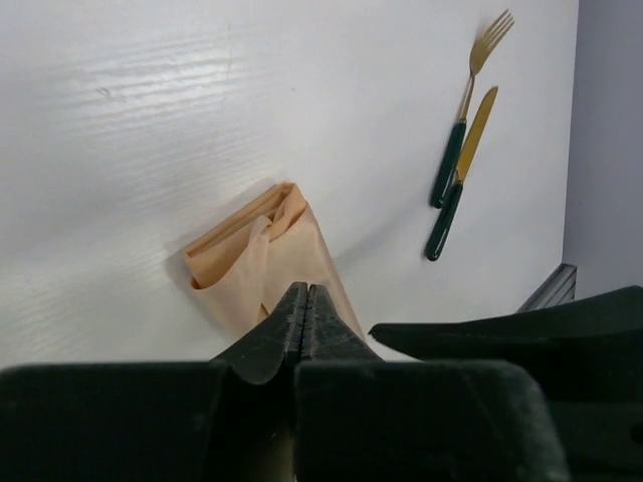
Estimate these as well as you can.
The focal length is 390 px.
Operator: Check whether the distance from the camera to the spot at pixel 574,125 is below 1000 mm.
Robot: Yes
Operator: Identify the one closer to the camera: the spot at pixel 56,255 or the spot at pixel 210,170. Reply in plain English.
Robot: That's the spot at pixel 56,255.
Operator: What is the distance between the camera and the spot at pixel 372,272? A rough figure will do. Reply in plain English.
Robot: Somewhere near 332 mm.
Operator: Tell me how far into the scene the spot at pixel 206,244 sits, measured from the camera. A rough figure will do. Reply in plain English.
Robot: Looks like 221 mm.
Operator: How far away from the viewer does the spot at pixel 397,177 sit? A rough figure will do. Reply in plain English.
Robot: Maybe 329 mm.
